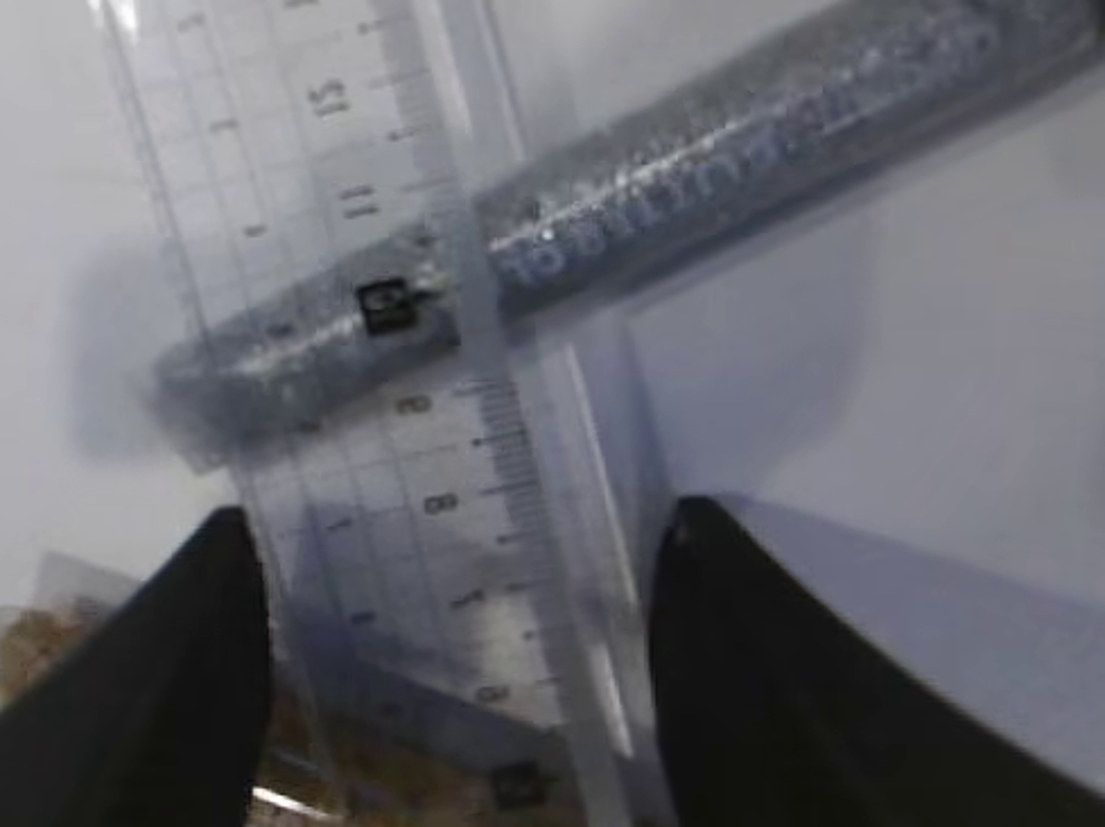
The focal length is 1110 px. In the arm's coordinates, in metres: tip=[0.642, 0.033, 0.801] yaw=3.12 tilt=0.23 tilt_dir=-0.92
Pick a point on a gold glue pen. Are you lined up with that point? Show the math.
Gold glue pen: pixel (306, 778)
Going straight down, the gripper lands at: (455, 536)
Offset right in the image ≈ -0.015 m
Offset up in the image ≈ -0.024 m
Image right, in the arm's axes = (cos(yaw), sin(yaw)) = (cos(3.12), sin(3.12)) = (-1.000, 0.022)
Image up, in the arm's axes = (-sin(yaw), cos(yaw)) = (-0.022, -1.000)
Move = offset right · image right + offset up · image up = -0.015 · (-1.000, 0.022) + (-0.024) · (-0.022, -1.000) = (0.016, 0.024) m
Goal = tip + move = (0.642, 0.033) + (0.016, 0.024) = (0.658, 0.057) m
Length of the move = √(0.016² + 0.024²) = 0.029 m
Lined up (within 0.02 m)? 0.029 ≥ 0.02, so no
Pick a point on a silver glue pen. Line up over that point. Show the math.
Silver glue pen: pixel (755, 120)
Going straight down, the gripper lands at: (455, 536)
Offset right in the image ≈ 0.028 m
Offset up in the image ≈ 0.047 m
Image right, in the arm's axes = (cos(yaw), sin(yaw)) = (cos(3.12), sin(3.12)) = (-1.000, 0.022)
Image up, in the arm's axes = (-sin(yaw), cos(yaw)) = (-0.022, -1.000)
Move = offset right · image right + offset up · image up = 0.028 · (-1.000, 0.022) + 0.047 · (-0.022, -1.000) = (-0.029, -0.046) m
Goal = tip + move = (0.642, 0.033) + (-0.029, -0.046) = (0.613, -0.013) m
Length of the move = √((-0.029)² + (-0.046)²) = 0.054 m
Lined up to begin with (within 0.02 m)? 0.054 ≥ 0.02, so no
